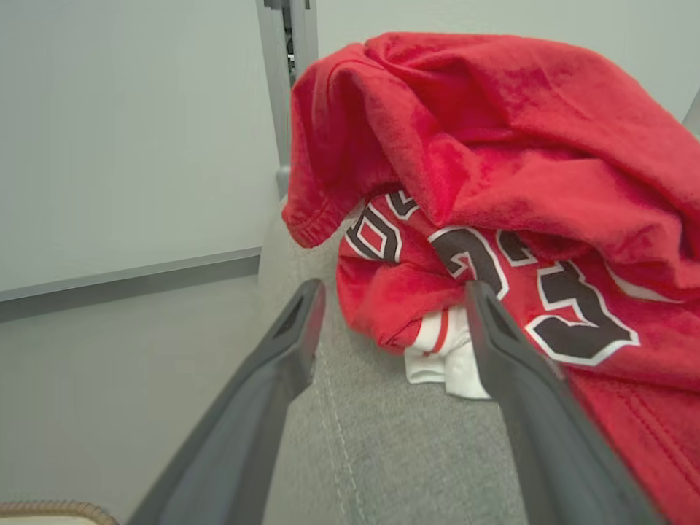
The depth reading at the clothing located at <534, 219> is 13.3cm.
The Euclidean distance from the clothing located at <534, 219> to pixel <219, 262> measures 66.3cm.
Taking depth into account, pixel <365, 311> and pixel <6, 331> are 80.0cm apart.
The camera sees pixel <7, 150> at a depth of 51.0cm.
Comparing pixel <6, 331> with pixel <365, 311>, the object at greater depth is pixel <6, 331>.
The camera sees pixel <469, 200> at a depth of 14.9cm.
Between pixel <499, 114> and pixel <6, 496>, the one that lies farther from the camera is pixel <6, 496>.
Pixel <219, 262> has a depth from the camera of 71.3cm.
